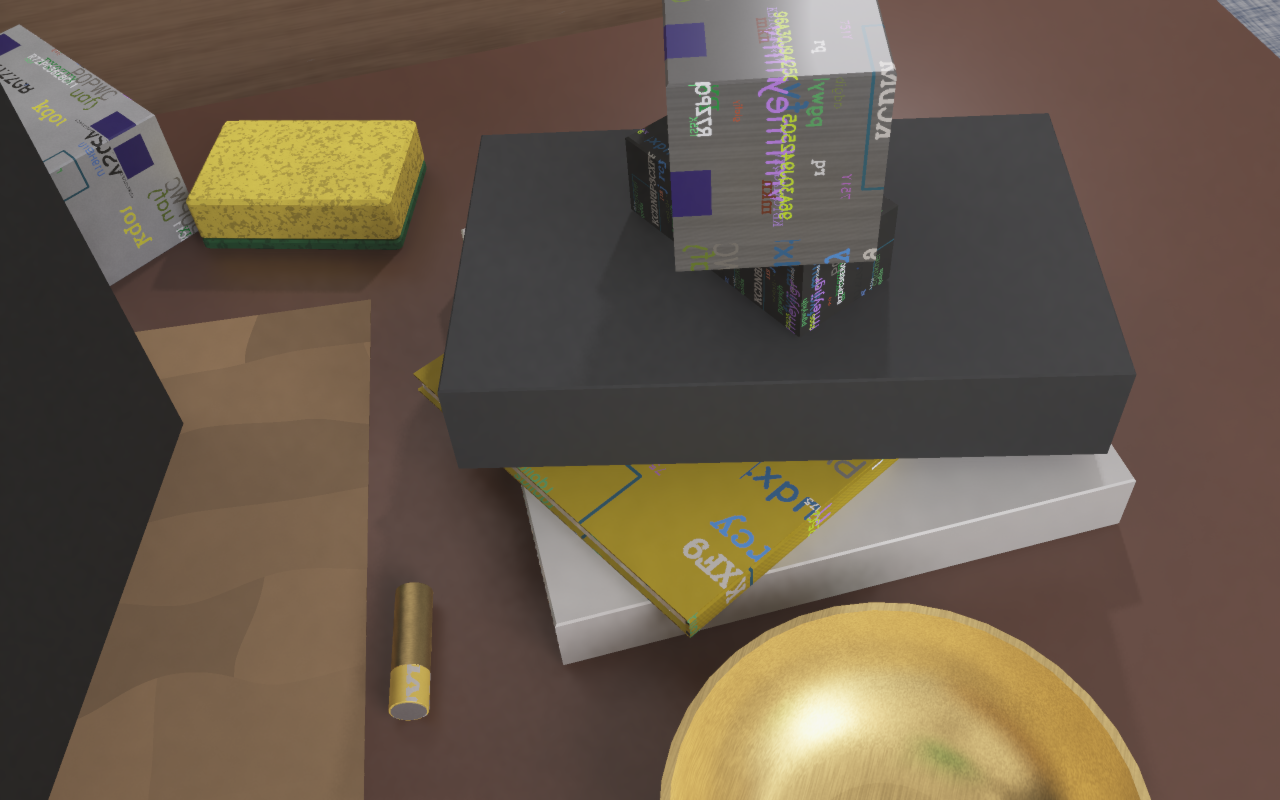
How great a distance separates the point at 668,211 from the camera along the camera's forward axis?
1.513 feet

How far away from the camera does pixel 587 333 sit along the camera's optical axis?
1.449 ft

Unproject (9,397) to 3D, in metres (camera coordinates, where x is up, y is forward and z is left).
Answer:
(0.001, 0.407, 0.211)

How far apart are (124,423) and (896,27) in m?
0.477

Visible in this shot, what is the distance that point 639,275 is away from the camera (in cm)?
46.0

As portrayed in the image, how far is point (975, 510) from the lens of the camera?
448mm

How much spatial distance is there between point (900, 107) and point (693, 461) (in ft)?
0.976

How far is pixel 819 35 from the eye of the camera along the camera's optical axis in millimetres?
363

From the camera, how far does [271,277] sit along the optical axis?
598mm

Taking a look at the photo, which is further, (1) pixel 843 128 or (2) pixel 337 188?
(2) pixel 337 188

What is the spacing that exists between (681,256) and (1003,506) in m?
0.156

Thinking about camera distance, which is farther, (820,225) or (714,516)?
(714,516)

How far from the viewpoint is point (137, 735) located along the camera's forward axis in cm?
44.0

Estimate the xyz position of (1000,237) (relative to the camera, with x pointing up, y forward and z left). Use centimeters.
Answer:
(6.2, 46.2, -13.7)

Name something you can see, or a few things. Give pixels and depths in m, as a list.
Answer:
- box (776, 130): 0.363 m
- battery (411, 652): 0.440 m

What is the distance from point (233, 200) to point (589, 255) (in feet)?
0.720

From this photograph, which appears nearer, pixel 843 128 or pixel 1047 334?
pixel 843 128

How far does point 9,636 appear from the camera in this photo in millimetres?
404
